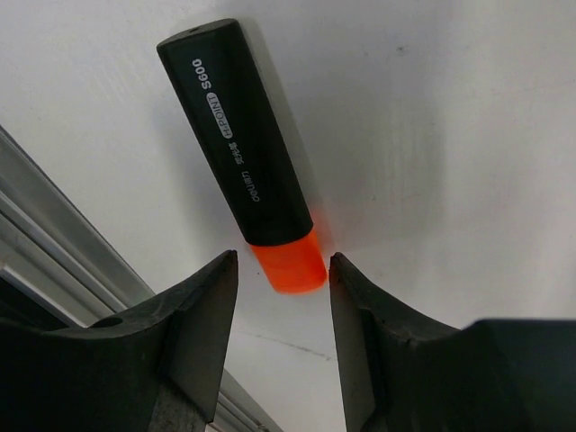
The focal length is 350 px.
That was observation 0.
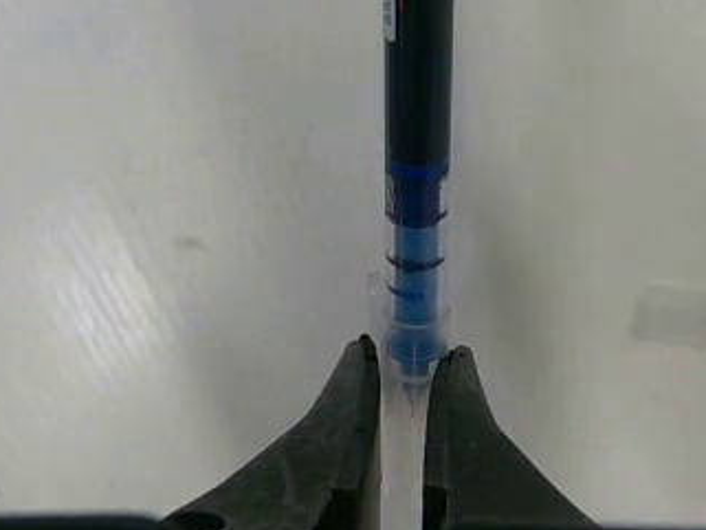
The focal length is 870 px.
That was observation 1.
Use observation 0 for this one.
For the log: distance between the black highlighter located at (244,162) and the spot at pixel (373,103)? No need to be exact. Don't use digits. forty-four millimetres
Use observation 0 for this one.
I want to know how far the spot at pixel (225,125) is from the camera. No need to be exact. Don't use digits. one hundred three millimetres
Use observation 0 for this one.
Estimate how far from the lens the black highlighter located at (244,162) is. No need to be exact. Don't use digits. one hundred eleven millimetres
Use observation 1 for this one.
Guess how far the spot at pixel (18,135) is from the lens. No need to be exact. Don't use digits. one hundred ninety-six millimetres
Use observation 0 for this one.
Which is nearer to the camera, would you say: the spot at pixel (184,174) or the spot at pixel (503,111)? the spot at pixel (503,111)
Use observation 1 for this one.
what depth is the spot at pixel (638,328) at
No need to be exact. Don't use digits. two hundred twenty-one millimetres
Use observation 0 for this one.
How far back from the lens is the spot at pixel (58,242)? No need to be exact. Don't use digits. one hundred seventy-one millimetres
